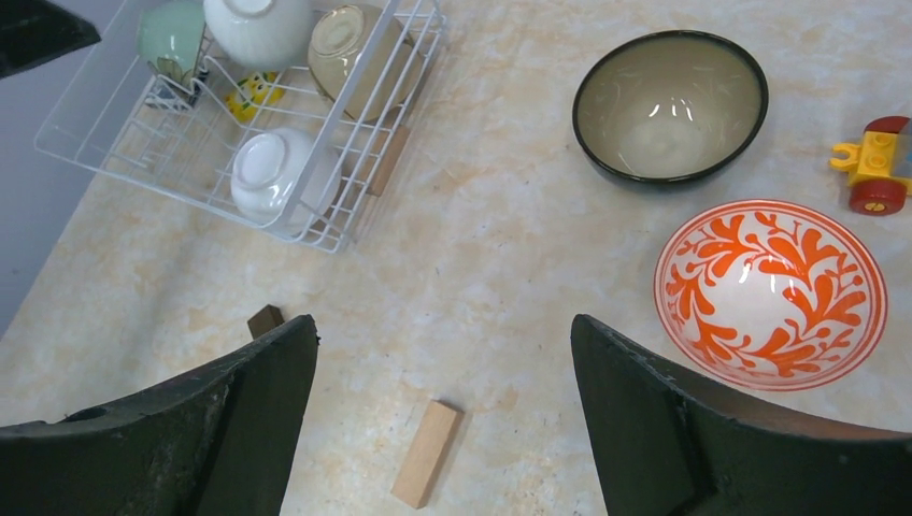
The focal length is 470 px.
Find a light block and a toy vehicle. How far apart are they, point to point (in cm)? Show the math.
Light block: pixel (427, 455), depth ≈ 34.6 cm
Toy vehicle: pixel (875, 163), depth ≈ 29.4 cm
Offset across the image ≈ 35.6 cm
Depth offset = 34.6 - 29.4 = 5.2 cm
Straight-line distance = √(offset across the image² + depth offset²) = √(35.6² + 5.2²) = 36.0 cm
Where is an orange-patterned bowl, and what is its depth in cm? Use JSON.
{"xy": [771, 294], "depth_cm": 30.2}
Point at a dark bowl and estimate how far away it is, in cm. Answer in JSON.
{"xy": [669, 105], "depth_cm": 35.7}
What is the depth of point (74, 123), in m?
0.678
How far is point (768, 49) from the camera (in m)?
0.373
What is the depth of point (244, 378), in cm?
9.6
